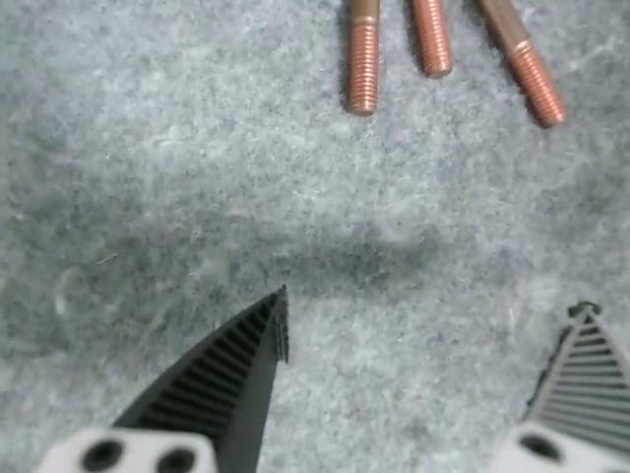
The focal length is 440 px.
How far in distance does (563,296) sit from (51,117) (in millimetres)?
179

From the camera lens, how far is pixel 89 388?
0.443 ft

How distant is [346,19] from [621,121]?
105 mm

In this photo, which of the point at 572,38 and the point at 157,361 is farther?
the point at 572,38

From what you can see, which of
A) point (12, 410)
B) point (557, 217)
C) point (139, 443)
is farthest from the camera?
point (557, 217)

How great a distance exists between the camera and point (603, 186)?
0.514 ft

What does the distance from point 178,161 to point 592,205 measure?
14.2cm

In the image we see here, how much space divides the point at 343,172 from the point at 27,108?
0.104 meters

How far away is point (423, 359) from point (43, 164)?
0.137 metres

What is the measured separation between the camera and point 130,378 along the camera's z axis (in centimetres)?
13.7

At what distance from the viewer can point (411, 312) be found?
147 millimetres

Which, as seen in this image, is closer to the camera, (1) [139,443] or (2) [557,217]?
(1) [139,443]

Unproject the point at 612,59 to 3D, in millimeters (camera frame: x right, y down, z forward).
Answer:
(109, -64, 162)

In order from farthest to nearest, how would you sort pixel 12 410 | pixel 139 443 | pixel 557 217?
pixel 557 217
pixel 12 410
pixel 139 443

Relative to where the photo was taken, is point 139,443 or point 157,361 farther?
point 157,361

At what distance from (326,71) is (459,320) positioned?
9.5cm

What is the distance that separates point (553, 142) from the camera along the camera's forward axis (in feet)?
0.515

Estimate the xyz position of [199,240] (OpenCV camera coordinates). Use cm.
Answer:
(-3.7, 0.2, 14.3)

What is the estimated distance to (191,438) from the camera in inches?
2.97

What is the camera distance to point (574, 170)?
0.157m

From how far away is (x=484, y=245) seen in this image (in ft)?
0.496

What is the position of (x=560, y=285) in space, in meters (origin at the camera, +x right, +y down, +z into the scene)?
(0.084, 0.017, 0.152)

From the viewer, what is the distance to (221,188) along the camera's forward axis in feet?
0.477
